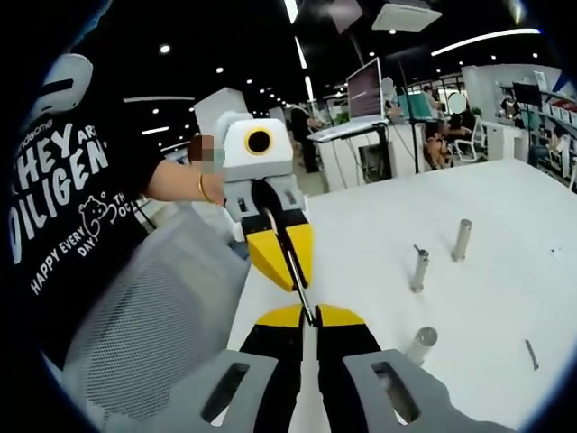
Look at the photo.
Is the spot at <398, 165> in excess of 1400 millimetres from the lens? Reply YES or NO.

YES

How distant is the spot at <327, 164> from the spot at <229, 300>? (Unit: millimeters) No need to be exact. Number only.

1955

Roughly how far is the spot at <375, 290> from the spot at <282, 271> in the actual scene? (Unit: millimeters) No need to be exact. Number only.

171

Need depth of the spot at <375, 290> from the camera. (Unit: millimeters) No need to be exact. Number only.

231

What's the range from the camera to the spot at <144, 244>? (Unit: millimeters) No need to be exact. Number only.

208

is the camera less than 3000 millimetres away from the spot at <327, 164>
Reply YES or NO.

YES

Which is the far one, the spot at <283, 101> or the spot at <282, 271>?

spot at <283, 101>

